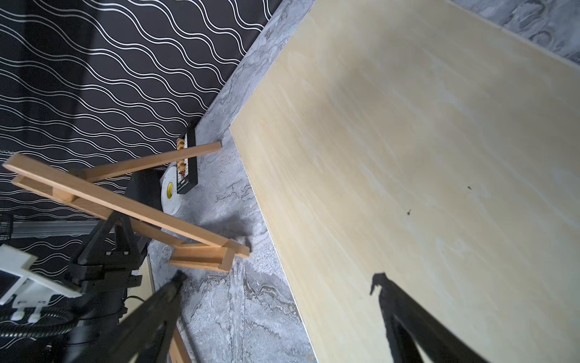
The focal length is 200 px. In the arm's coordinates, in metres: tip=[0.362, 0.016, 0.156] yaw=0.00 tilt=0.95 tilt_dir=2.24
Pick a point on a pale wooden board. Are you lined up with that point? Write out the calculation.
Pale wooden board: at (403, 105)
Where the gripper would land if lowered straight down: (376, 259)
Gap right in the picture ≈ 0.040 m
Gap up in the picture ≈ 0.142 m
Picture right, in the arm's axes = (cos(yaw), sin(yaw)) = (cos(0.00), sin(0.00)) = (1.000, 0.000)
Picture up, in the arm's axes = (-sin(yaw), cos(yaw)) = (0.000, 1.000)
Move = gap right * picture right + gap up * picture up = 0.040 * (1.000, 0.000) + 0.142 * (0.000, 1.000) = (0.040, 0.142) m
Goal = tip + move = (0.362, 0.016) + (0.040, 0.142) = (0.402, 0.158) m
Distance to move = sqrt(0.040^2 + 0.142^2) = 0.148 m
Lined up (within 0.02 m)? 0.148 >= 0.02, so no
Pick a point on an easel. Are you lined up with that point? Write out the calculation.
Easel: at (69, 188)
Where the gripper would land if lowered straight down: (376, 259)
Gap right in the picture ≈ -0.240 m
Gap up in the picture ≈ 0.064 m
Picture right, in the arm's axes = (cos(yaw), sin(yaw)) = (cos(0.00), sin(0.00)) = (1.000, 0.000)
Picture up, in the arm's axes = (-sin(yaw), cos(yaw)) = (0.000, 1.000)
Move = gap right * picture right + gap up * picture up = -0.240 * (1.000, 0.000) + 0.064 * (0.000, 1.000) = (-0.240, 0.064) m
Goal = tip + move = (0.362, 0.016) + (-0.240, 0.064) = (0.122, 0.080) m
Distance to move = sqrt((-0.240)^2 + 0.064^2) = 0.248 m
Lined up (within 0.02 m)? 0.248 >= 0.02, so no
